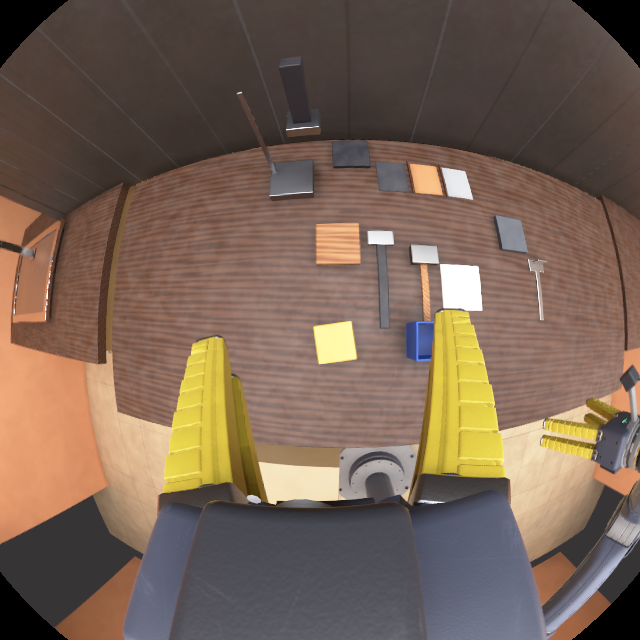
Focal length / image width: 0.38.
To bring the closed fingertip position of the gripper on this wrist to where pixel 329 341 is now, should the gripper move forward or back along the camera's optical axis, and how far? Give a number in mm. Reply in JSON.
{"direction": "forward", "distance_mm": 334}

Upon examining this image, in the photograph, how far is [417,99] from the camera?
14.82 inches

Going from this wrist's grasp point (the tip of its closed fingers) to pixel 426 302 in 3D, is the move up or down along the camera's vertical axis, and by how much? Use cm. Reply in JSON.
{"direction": "up", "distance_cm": 5.6}

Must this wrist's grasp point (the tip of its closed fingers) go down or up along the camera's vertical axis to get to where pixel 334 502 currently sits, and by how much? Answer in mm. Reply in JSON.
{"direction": "down", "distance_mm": 24}

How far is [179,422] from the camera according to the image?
0.075 metres

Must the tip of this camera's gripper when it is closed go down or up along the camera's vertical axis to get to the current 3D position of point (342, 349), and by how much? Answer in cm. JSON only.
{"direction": "down", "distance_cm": 3.8}

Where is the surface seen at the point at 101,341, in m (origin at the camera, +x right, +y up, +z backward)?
(-0.706, -0.069, -0.569)

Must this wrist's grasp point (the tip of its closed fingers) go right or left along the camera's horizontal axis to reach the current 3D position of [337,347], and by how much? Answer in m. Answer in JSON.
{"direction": "right", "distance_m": 0.028}

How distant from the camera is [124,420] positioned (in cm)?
149.5

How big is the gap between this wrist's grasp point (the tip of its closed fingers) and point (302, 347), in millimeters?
350

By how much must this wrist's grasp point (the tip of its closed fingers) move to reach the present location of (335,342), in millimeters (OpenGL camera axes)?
(24, -24, -333)

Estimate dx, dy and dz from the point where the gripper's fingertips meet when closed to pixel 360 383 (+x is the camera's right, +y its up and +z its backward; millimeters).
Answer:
(75, -107, -331)

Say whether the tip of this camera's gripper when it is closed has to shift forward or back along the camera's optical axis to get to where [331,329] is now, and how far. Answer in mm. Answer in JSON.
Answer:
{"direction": "forward", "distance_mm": 335}

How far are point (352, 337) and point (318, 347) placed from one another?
7.0cm

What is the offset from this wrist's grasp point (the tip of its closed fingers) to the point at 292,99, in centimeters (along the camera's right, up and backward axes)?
(-4.7, 34.6, -11.2)

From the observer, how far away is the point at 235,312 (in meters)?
0.509

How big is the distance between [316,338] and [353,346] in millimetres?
74

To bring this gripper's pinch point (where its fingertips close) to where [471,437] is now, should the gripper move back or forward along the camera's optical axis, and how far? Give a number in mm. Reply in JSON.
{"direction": "back", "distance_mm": 91}

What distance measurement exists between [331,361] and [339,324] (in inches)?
2.93

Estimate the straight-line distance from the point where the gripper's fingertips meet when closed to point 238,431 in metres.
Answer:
0.069
